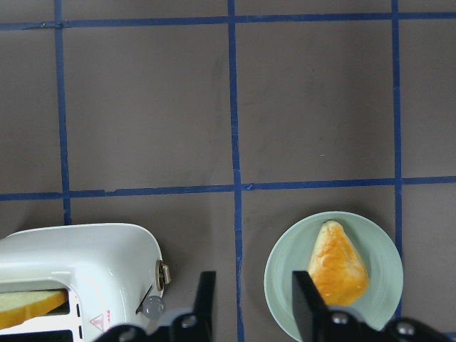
Operator: Tool tip moves 20 centimetres along its heading. Still short of the toaster afterwards? Write 1 for yes and 0 for no.
Robot: 0
Operator: Estimate how far the toaster sits to the left or right of the gripper tips. A rough figure will do. Don't use digits.
Robot: thirteen centimetres to the left
